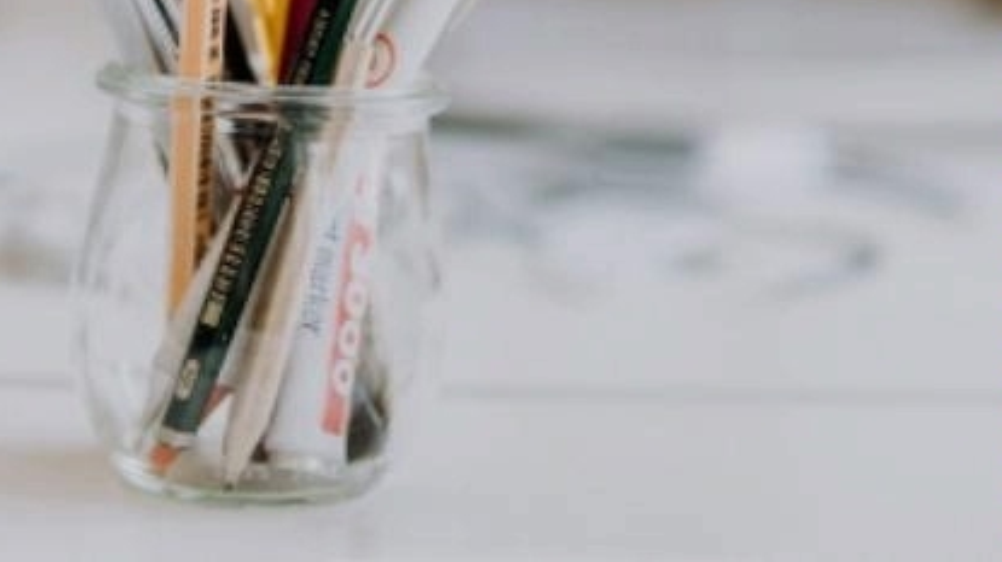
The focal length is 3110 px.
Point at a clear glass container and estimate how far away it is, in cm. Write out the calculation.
Position in the image: (293, 307)
Endpoints: (225, 495), (293, 90)
Size in pixels = √((293 - 225)² + (495 - 90)²) = 411 px
Actual size ≈ 10.3 cm
Distance from the camera = focal length · actual size / size in pixels = 3110 · 10.3 / 411 = 77.9 cm
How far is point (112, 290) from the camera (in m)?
0.824
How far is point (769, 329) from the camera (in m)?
1.009
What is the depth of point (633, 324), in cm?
101.0
